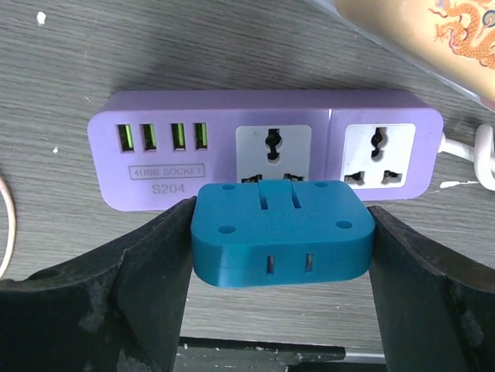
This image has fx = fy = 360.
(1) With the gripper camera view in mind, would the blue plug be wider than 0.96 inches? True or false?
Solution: True
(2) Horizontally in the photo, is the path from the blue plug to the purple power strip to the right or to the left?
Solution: Left
